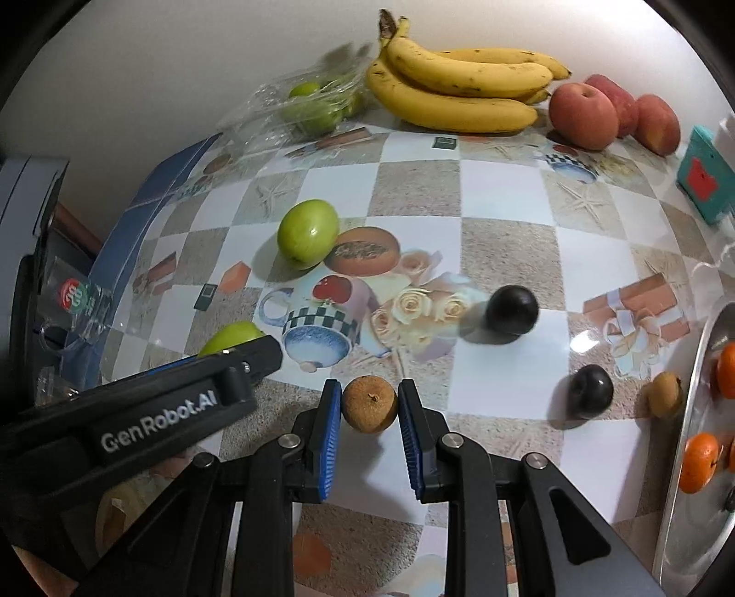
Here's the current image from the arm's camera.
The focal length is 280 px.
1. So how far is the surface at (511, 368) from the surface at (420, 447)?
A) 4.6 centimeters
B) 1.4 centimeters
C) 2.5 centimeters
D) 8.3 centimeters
D)
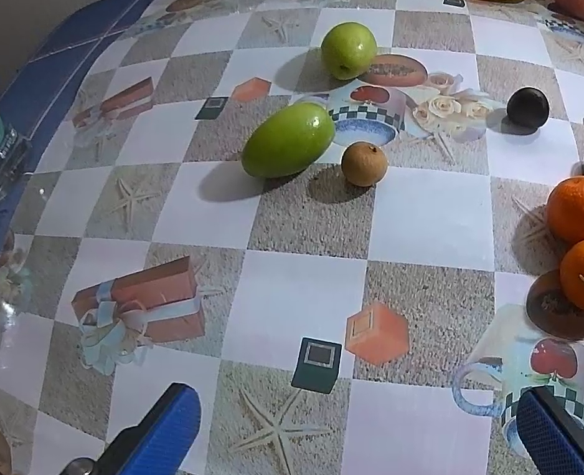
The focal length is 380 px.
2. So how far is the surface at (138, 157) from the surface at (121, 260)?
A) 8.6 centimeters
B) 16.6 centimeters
A)
